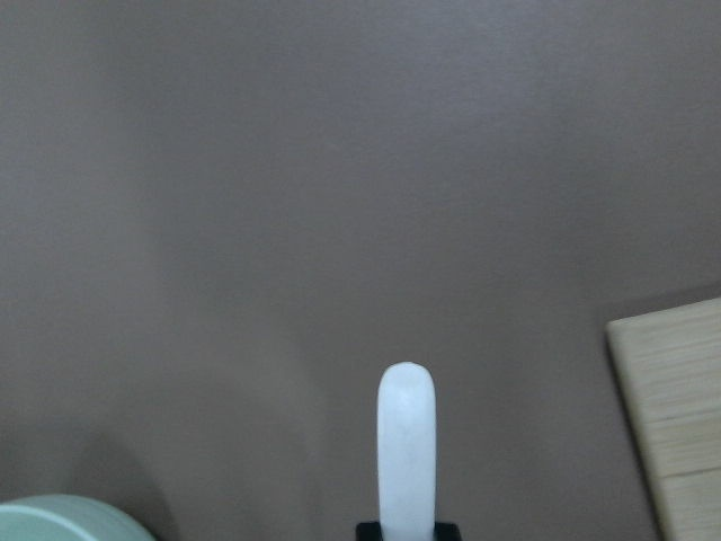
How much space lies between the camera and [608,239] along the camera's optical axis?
0.726ft

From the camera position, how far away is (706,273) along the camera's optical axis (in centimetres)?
21.4

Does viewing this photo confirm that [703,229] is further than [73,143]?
No

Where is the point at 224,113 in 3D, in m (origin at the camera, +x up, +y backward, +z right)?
(0.076, -0.253, -0.066)

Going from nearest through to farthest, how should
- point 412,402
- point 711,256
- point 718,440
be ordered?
1. point 412,402
2. point 718,440
3. point 711,256

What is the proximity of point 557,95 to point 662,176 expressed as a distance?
2.20 inches

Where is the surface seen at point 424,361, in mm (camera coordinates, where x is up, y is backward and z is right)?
(-42, -235, 29)

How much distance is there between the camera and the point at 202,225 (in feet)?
0.836

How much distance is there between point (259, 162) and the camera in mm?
250

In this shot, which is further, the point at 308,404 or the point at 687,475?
the point at 308,404

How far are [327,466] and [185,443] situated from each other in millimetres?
72

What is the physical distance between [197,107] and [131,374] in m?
0.137

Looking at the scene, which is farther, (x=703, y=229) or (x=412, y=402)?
(x=703, y=229)

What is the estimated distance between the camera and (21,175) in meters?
0.271

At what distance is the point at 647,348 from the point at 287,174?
17.0 cm

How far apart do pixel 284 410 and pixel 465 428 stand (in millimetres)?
84

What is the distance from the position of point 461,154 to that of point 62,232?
204 millimetres

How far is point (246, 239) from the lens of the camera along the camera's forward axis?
0.251 metres

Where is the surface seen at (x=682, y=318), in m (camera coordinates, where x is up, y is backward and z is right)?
(-0.019, -0.198, 0.123)

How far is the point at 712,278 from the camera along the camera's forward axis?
8.41 inches

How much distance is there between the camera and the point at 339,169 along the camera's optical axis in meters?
0.243

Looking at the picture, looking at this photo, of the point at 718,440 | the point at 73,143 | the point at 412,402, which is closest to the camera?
the point at 412,402

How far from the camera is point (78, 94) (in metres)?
0.266
